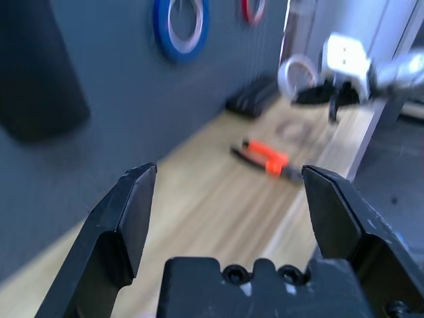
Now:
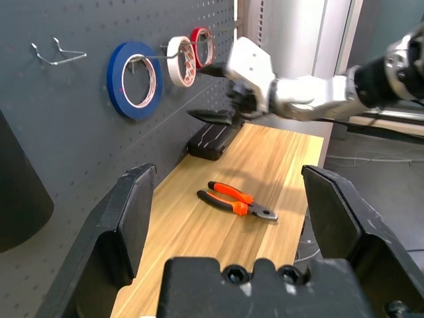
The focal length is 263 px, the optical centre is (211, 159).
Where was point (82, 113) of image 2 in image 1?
[126, 43]
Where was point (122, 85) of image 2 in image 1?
[168, 22]
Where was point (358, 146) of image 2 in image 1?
[407, 137]
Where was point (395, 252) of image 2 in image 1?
on the gripper
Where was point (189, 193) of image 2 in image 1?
[222, 148]
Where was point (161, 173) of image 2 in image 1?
[196, 125]
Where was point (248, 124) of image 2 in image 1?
[288, 92]
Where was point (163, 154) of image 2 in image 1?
[200, 106]
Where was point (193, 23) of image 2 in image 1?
out of view
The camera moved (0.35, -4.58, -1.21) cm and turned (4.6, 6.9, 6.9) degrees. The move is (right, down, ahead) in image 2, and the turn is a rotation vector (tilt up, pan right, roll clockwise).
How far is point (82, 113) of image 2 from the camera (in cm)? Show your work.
Same point in image 1: (126, 43)
Lens distortion: small
Without the rotation = (126, 43) rotated by (-4.6, -6.9, -6.9) degrees = (80, 75)
Parallax in y = 75 - 113 = -38 px
Pixels from centre = 75 - 159 = -84 px
Depth = (focal length × move down - pixels from centre × move ahead) / parallax = (263 × (-4.58) - (-84) × (-1.21)) / (-38) = (-1204.54 - 101.64) / (-38) = -1306.18 / (-38) = 34.4 cm
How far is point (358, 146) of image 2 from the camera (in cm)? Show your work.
Same point in image 1: (407, 137)
Lens distortion: small
Without the rotation = (407, 137) rotated by (-4.6, -6.9, -6.9) degrees = (358, 139)
Parallax in y = 139 - 146 = -7 px, too small to triangulate
Depth ≈ 167.4 cm
